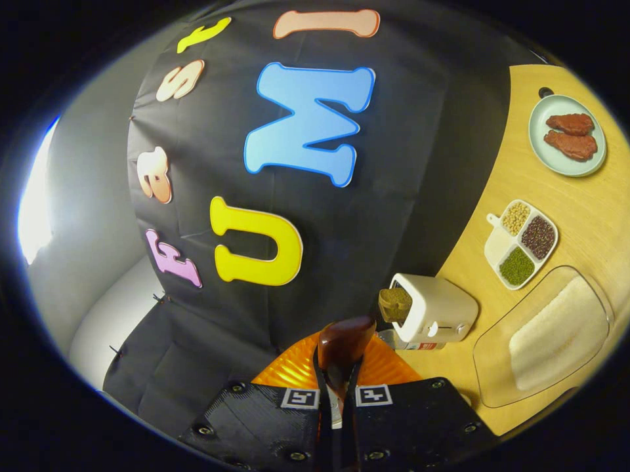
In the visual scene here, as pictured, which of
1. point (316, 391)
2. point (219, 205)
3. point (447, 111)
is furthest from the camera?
point (219, 205)

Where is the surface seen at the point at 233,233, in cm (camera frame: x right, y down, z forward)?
(-25.8, -1.1, 63.7)

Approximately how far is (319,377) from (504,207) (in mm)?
504

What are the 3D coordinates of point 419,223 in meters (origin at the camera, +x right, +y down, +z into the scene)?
(0.257, -0.037, 0.477)

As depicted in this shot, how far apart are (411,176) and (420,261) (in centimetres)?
27.0

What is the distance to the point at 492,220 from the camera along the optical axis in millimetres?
357

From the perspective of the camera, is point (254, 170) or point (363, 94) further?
point (254, 170)

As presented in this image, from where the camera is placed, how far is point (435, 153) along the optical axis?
382mm

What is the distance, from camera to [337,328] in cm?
8.9

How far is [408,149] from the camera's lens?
397 mm

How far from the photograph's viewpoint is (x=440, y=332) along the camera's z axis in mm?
347

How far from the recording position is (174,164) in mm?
554

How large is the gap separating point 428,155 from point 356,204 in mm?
223

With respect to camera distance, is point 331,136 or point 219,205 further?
point 219,205

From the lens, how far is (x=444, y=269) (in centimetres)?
55.3

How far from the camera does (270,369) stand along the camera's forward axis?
0.09 metres

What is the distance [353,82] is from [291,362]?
53.0 centimetres

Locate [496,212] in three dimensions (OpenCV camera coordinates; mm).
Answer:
(414, -65, 350)

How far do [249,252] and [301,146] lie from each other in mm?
396

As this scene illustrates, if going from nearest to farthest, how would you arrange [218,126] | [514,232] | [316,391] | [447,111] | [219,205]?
[316,391]
[514,232]
[447,111]
[218,126]
[219,205]

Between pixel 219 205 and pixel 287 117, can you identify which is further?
pixel 219 205

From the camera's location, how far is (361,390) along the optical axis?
0.06m

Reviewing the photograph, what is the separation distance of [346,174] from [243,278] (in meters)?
0.52
